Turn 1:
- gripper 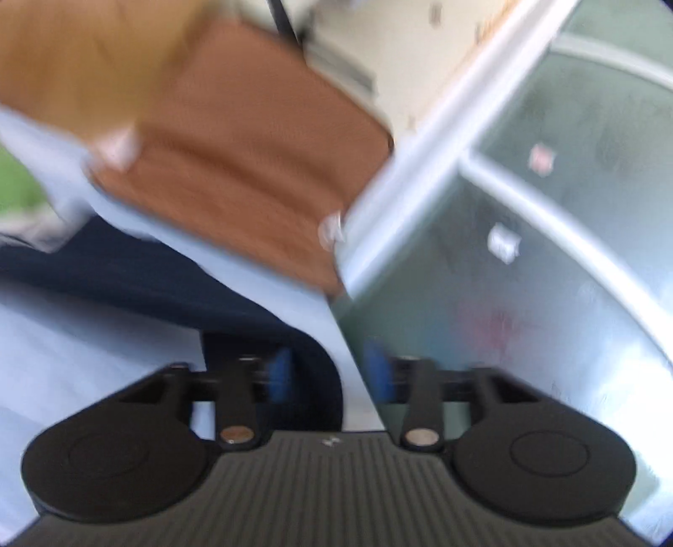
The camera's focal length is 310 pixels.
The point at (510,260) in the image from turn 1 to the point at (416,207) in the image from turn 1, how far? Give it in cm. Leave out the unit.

18.5

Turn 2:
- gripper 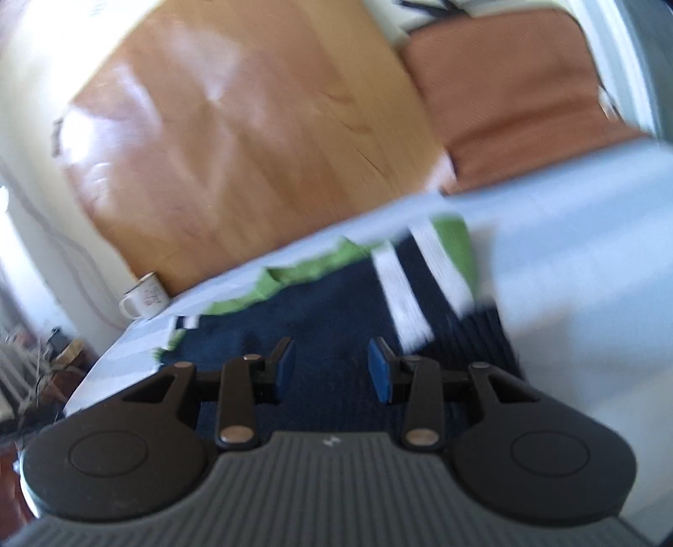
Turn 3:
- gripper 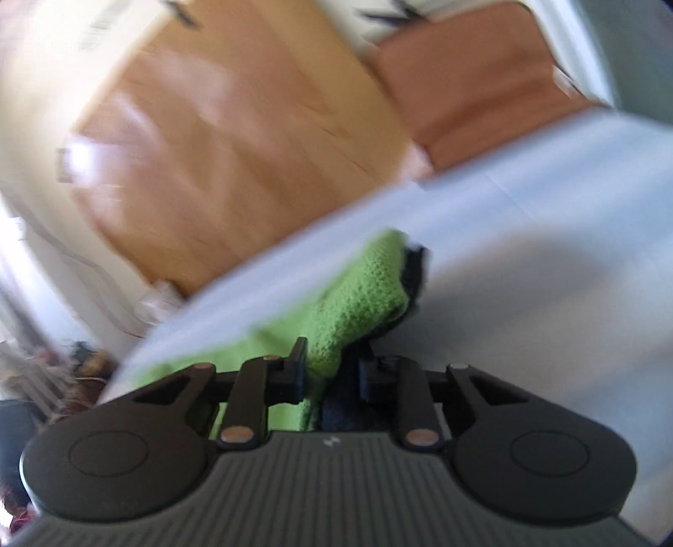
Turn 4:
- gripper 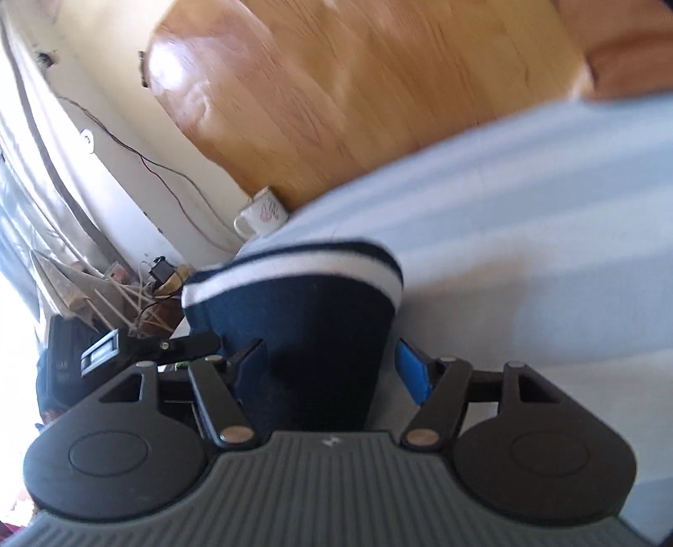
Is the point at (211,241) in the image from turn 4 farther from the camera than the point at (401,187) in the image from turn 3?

Yes.

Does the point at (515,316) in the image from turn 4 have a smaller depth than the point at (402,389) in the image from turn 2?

No.

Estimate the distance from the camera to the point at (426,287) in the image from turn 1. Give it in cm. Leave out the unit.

47.0

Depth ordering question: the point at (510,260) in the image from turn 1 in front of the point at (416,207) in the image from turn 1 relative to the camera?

Yes.

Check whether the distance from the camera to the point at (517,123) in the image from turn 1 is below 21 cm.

No.

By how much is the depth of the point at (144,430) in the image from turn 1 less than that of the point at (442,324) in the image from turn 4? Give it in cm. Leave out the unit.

15.8

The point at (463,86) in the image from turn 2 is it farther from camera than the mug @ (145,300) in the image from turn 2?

No.

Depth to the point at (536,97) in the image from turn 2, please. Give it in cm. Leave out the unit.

31.6

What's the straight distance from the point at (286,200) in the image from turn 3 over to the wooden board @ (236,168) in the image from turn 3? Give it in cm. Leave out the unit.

12.6

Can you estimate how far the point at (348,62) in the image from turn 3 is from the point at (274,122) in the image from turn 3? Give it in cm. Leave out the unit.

18.1

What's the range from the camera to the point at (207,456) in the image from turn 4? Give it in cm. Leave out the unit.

5.0

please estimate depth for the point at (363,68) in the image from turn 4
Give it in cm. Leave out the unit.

40.6

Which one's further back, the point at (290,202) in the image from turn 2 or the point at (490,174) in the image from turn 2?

point at (290,202) in the image from turn 2

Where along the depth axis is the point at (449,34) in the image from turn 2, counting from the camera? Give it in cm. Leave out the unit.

29.7

